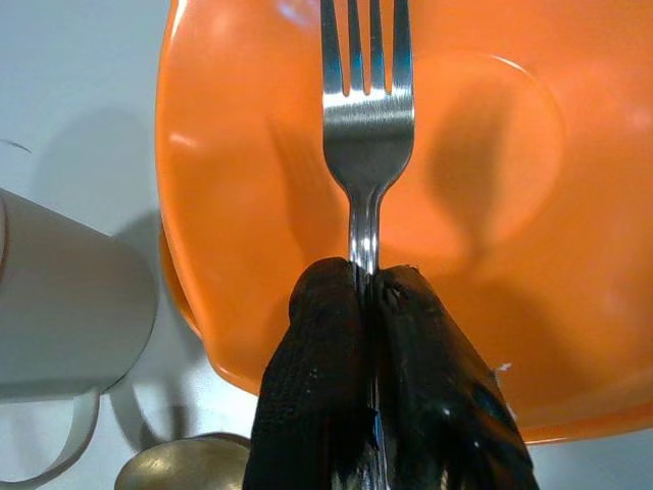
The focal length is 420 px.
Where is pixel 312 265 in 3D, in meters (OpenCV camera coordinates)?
(-0.004, 0.004, 0.097)

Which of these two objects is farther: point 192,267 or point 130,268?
point 130,268

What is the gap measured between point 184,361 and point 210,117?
112 mm

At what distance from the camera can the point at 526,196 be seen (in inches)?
6.52

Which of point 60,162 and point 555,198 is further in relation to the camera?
point 60,162

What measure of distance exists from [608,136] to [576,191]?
2.5 cm

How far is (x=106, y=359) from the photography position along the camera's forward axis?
6.98 inches

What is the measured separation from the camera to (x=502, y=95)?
0.578ft

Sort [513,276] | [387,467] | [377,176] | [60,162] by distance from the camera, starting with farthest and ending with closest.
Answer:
[60,162] > [513,276] > [377,176] > [387,467]

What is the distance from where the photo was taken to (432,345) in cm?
6.5

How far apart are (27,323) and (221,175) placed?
83 millimetres

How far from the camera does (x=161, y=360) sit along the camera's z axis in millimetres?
199

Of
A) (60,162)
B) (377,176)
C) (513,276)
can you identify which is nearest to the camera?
(377,176)

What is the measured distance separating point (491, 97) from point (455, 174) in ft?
0.12

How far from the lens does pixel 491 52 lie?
17.8cm

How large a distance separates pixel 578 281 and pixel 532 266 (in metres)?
0.02

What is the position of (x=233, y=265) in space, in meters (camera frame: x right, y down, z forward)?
(-0.034, 0.006, 0.150)

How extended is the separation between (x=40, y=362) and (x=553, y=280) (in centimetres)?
18.3

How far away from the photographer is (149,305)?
0.20 metres

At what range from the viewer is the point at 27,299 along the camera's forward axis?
142mm

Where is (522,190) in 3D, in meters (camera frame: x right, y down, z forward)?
(0.078, -0.023, 0.167)

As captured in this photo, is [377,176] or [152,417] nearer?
[377,176]

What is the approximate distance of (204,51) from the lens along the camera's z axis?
15.9cm
